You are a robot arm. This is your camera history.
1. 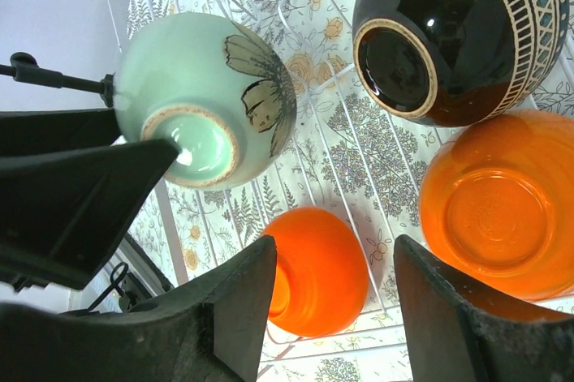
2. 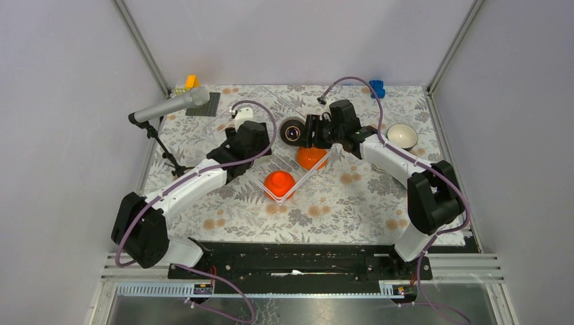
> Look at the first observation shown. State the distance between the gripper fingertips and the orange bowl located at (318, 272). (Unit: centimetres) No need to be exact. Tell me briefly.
Something like 11 centimeters.
